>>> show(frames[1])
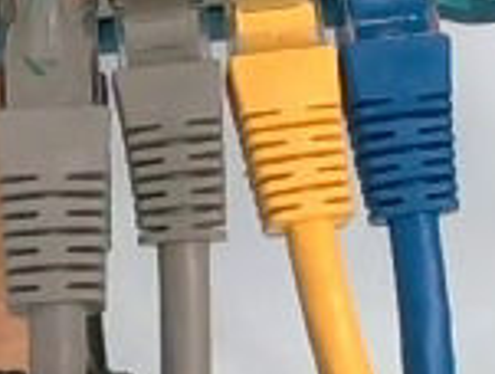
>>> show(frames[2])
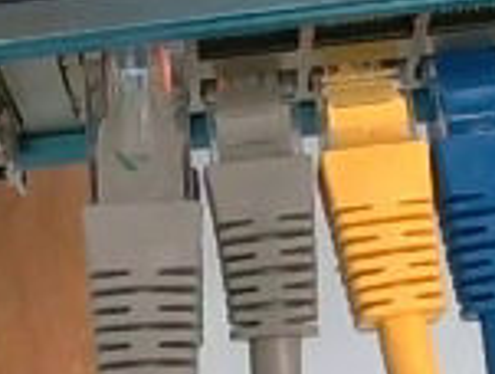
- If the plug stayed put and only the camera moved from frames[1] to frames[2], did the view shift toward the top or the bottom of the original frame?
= the top
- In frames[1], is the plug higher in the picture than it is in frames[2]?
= yes
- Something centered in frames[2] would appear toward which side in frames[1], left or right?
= left
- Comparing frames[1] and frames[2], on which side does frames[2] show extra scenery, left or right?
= left
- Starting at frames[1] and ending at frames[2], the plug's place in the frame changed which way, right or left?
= right
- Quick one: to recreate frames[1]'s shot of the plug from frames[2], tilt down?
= yes
